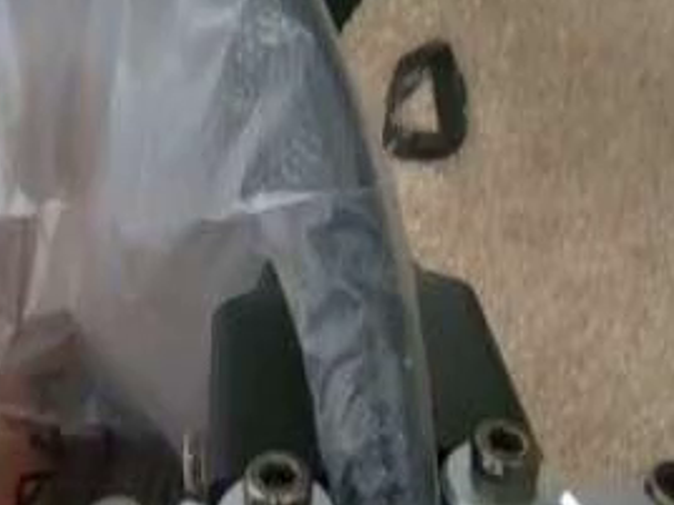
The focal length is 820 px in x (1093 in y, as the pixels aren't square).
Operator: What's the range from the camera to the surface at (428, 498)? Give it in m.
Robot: around 0.094 m
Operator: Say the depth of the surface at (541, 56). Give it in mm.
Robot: around 516 mm
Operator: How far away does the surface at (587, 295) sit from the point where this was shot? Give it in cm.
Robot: around 47.5 cm
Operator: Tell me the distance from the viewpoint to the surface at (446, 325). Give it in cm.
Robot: around 11.5 cm
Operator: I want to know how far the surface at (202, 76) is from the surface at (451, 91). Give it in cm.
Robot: around 44.5 cm
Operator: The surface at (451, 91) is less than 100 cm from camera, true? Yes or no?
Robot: yes
